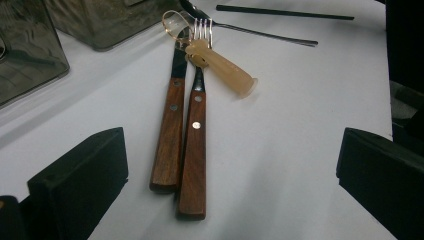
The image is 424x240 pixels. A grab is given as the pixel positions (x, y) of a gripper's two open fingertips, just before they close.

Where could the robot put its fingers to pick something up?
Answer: [[160, 87], [261, 91]]

